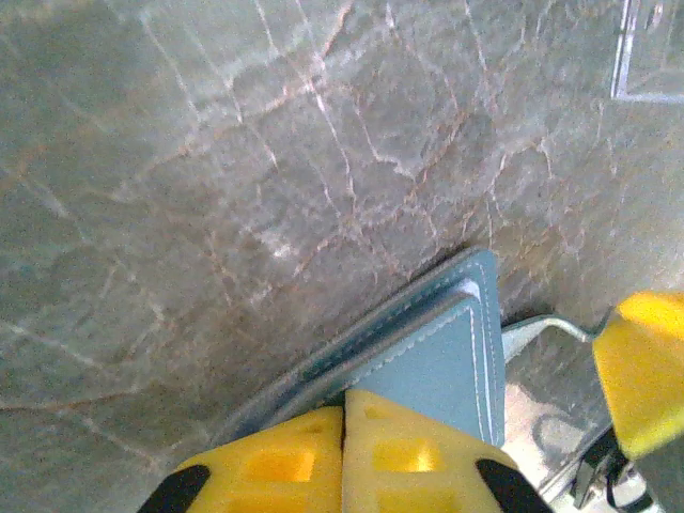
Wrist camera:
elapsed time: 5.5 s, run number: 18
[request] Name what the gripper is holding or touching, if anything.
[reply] A blue-grey stitched wallet-like item
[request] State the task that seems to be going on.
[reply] The gripper seems to be grasping or moving a flat, stitched item.
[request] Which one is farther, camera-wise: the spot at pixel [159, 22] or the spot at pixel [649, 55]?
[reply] spot at pixel [649, 55]
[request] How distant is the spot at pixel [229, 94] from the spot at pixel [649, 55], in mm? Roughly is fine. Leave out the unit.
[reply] 129
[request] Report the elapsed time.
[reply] The elapsed time is 5.5 s.
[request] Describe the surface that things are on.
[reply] A grey-brown marble-like surface with pale veins
